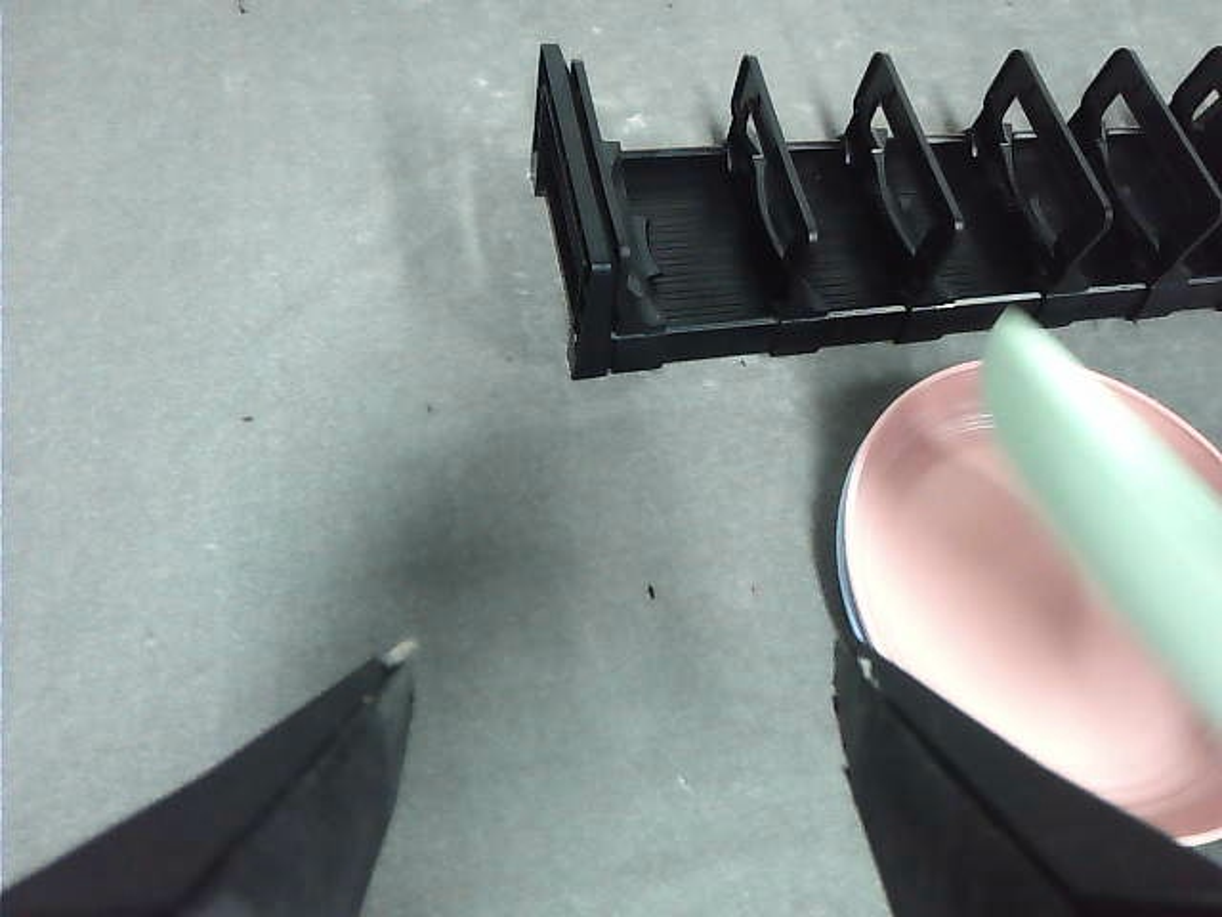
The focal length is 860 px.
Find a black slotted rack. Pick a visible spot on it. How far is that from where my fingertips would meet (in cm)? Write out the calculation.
Where the fingertips would meet: at (632, 668), depth ≈ 12.3 cm
Black slotted rack: at (860, 230), depth ≈ 42.1 cm
Ahead = object depth - fingertip depth = 42.1 - 12.3 = 29.8 cm
Right of the fingertips ≈ 11.3 cm
Down from the fingertips ≈ -14.1 cm
Straight-line distance = sqrt(ahead^2 + right^2 + down^2) = sqrt(29.8^2 + 11.3^2 + (-14.1)^2) = 34.9 cm
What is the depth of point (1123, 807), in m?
0.325
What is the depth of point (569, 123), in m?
0.346
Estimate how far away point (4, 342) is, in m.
0.357
